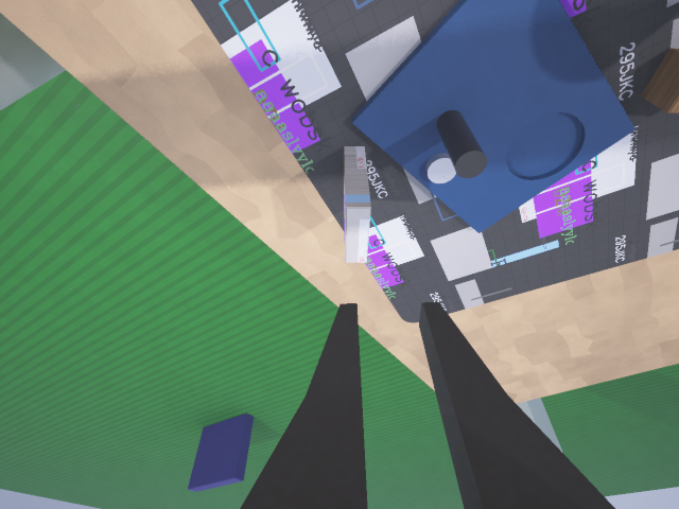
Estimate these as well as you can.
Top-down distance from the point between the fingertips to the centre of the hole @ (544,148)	0.127 m
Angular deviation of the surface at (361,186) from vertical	0 degrees
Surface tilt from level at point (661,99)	90 degrees
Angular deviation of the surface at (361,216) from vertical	90 degrees
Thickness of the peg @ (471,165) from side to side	0.017 m
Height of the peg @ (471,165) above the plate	0.054 m
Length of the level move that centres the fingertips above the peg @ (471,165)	0.056 m
